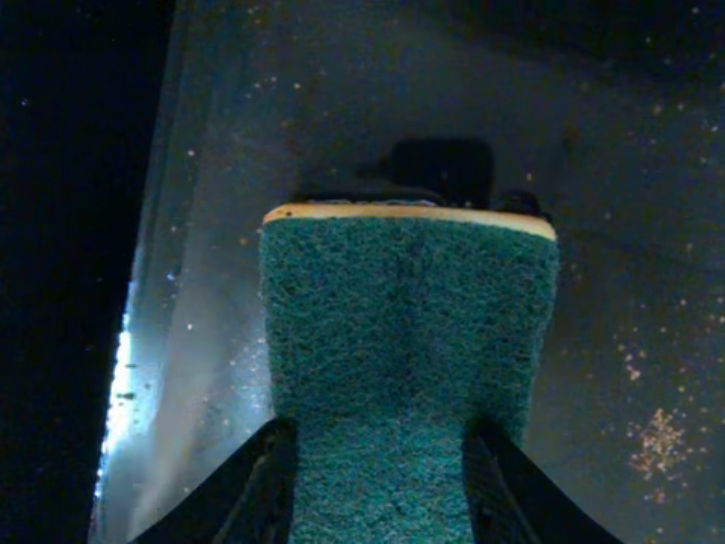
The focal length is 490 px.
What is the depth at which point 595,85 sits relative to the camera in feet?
0.342

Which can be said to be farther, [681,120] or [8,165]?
[681,120]

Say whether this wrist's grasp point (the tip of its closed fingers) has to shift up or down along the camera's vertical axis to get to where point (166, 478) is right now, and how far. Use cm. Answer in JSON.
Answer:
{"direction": "down", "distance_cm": 2.1}

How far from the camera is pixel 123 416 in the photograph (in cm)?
12.8

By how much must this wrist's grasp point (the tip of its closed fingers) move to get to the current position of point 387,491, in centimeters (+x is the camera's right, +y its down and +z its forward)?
(0.3, 0.9, 0.1)

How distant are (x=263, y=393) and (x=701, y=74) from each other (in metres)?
0.123

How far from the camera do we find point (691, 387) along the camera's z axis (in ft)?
0.369

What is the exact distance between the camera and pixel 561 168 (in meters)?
0.108

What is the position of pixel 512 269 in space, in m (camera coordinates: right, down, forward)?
(0.026, 0.000, 0.084)

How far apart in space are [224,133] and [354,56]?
0.034 meters

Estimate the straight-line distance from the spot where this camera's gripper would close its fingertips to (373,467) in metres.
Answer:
0.004

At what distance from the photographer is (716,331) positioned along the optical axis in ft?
0.360

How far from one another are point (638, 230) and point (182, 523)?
10.5 cm

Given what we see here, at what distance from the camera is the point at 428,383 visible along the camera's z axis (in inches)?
3.56

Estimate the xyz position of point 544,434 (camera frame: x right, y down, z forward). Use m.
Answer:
(0.045, 0.040, 0.118)

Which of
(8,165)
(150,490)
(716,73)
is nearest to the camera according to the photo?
(8,165)

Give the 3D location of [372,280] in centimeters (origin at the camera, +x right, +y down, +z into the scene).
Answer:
(0.2, 0.1, 8.6)

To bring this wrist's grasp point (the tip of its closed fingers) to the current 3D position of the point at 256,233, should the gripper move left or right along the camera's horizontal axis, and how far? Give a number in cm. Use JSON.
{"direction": "left", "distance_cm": 2.7}

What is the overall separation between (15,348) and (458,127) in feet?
0.325

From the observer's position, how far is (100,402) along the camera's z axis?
123 millimetres

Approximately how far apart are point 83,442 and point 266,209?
0.237ft

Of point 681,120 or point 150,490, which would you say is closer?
point 681,120

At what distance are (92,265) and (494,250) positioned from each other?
8.4 cm

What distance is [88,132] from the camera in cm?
9.5

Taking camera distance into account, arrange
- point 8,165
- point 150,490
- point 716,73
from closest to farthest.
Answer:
point 8,165 < point 716,73 < point 150,490

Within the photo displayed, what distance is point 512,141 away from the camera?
0.108 metres
